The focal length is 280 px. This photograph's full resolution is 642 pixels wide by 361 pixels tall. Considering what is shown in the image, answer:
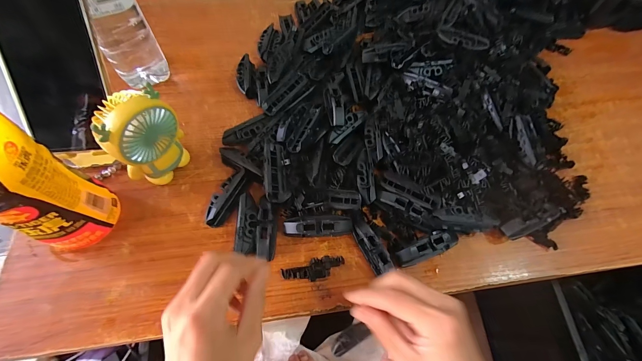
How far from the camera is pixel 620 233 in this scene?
320 millimetres

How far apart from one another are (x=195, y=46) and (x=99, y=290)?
35.0cm

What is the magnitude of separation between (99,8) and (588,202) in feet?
1.943

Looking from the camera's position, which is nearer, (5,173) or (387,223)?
(5,173)

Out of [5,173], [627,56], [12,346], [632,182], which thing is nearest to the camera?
[5,173]

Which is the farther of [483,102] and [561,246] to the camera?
[483,102]

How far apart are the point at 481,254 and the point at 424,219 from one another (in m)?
0.076

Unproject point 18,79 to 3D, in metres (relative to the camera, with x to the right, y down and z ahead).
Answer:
(-0.289, -0.096, 0.266)

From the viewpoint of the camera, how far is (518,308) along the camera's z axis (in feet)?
2.192

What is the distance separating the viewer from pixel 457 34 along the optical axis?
380 mm

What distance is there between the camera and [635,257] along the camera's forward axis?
1.031 ft

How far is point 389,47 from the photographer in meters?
0.398

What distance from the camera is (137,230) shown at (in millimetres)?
297

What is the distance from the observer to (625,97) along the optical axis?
41.8 centimetres

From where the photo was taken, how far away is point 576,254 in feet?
1.022

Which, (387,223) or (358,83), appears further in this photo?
(358,83)

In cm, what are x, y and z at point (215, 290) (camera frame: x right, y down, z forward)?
(-7.2, 7.6, 19.1)

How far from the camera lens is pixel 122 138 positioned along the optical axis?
9.47 inches

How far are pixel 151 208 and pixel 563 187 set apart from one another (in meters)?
0.486

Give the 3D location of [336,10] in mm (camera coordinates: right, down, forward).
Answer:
(26, -281, 463)

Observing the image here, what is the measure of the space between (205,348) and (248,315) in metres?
0.037

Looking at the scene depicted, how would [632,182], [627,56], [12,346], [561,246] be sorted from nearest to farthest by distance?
[12,346]
[561,246]
[632,182]
[627,56]

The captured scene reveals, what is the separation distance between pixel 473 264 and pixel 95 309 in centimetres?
37.6
